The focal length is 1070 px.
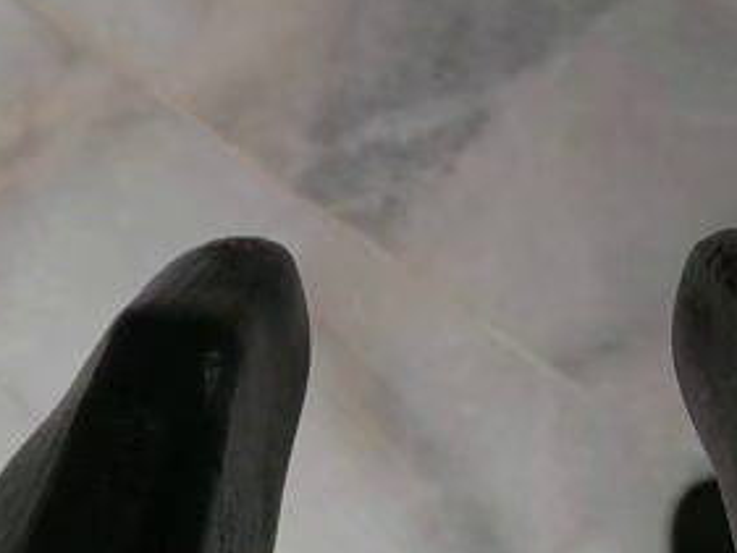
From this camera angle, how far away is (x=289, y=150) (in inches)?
29.42

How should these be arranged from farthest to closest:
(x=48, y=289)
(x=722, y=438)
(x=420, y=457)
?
(x=48, y=289) → (x=420, y=457) → (x=722, y=438)

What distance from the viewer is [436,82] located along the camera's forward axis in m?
0.729

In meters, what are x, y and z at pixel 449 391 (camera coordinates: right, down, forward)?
(0.054, 0.074, 0.696)

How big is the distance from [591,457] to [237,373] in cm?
62.6

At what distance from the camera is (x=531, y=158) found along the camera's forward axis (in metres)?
0.705

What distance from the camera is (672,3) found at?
704mm

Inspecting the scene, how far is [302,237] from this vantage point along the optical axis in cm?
73.5

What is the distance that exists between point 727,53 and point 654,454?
0.874 feet

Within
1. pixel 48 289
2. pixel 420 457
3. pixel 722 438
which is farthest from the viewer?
pixel 48 289

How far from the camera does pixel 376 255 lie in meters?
0.720

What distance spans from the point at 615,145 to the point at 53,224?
40.5 centimetres

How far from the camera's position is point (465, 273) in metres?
0.704

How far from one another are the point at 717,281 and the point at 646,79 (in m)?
0.636

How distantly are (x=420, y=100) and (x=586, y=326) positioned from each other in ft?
0.623

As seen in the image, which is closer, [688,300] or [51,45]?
[688,300]

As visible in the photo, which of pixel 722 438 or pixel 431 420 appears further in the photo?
pixel 431 420

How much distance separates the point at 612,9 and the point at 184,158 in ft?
1.042

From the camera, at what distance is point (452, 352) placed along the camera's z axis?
2.295 feet

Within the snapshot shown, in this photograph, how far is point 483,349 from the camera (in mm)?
695

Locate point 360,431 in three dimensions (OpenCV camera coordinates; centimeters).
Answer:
(-0.4, 10.1, 70.7)

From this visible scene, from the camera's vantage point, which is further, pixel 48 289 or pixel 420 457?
pixel 48 289

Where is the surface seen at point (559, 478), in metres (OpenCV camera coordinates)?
(0.121, 0.126, 0.674)
